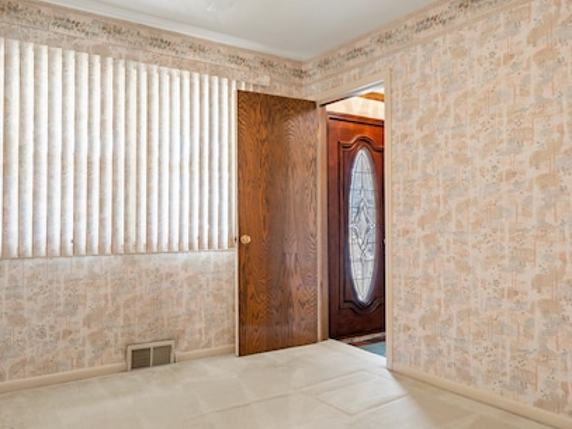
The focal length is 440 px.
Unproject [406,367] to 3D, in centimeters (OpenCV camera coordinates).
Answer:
(88, 114, 335)

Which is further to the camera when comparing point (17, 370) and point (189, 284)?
point (189, 284)

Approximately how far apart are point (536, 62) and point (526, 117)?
0.31 meters

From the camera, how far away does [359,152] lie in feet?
15.6

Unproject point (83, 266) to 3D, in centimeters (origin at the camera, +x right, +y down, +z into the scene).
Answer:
(-148, 38, 307)

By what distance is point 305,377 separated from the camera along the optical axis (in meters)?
3.21

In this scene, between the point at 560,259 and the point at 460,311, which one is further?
the point at 460,311

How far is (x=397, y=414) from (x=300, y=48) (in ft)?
9.96

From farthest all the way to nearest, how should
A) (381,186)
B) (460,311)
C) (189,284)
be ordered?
(381,186) > (189,284) > (460,311)

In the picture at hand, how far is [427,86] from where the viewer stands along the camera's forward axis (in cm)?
322

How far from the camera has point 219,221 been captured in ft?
12.3

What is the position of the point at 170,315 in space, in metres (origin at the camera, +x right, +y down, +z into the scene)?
(-0.94, 0.82, 3.47)

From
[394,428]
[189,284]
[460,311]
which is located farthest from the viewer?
[189,284]

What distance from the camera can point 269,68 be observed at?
4.10 meters

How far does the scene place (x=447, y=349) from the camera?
3.09 m

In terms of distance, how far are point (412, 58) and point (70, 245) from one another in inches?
111

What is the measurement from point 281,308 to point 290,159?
134 cm

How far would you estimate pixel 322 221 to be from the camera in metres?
4.26

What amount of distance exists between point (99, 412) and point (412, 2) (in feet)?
11.1

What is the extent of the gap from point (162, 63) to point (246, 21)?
0.75 m

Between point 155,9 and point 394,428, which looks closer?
point 394,428

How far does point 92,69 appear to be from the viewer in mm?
3076

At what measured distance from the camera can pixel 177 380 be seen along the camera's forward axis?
309cm
